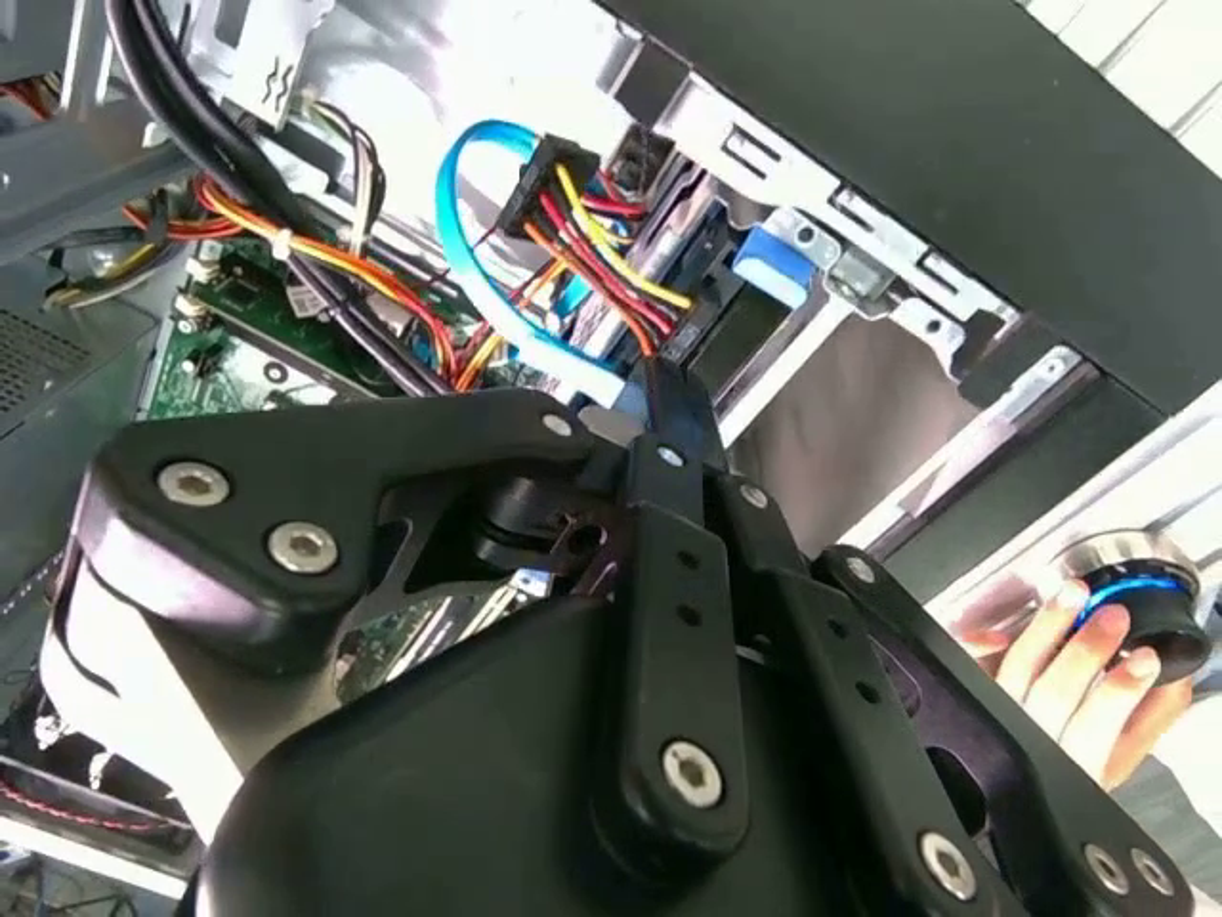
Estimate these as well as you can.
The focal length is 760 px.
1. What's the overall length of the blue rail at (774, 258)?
Approximately 1.8 centimeters
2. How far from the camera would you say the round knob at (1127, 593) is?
Approximately 36.7 centimeters
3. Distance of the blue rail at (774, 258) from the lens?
Approximately 15.9 centimeters
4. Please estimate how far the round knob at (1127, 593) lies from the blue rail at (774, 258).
Approximately 32.2 centimeters
